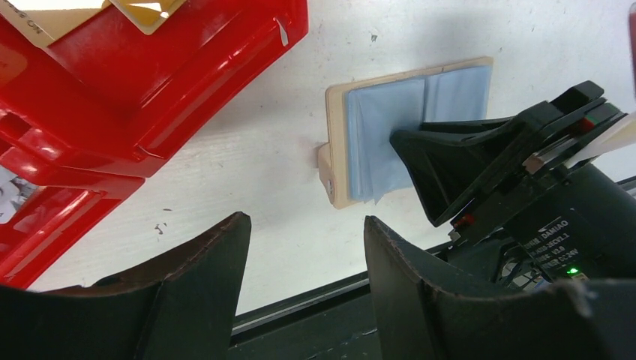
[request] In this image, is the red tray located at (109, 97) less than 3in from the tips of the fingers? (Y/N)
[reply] N.
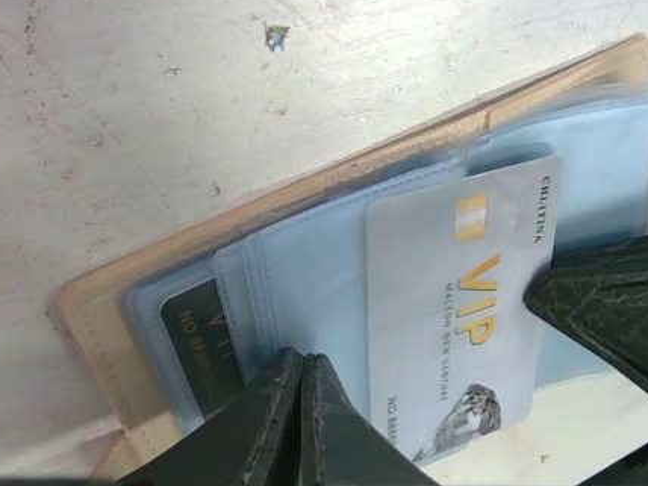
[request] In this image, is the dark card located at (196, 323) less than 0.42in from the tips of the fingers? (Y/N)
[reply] N.
